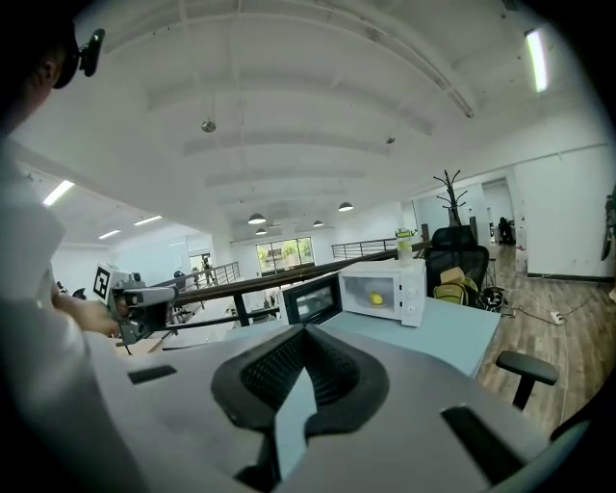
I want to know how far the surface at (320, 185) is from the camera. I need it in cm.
516.7 cm
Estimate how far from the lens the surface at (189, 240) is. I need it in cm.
455.9 cm
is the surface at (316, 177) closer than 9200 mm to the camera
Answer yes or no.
yes
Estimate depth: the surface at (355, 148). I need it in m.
3.342 m
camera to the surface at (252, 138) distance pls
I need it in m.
2.464 m
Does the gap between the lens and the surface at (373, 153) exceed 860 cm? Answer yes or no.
no
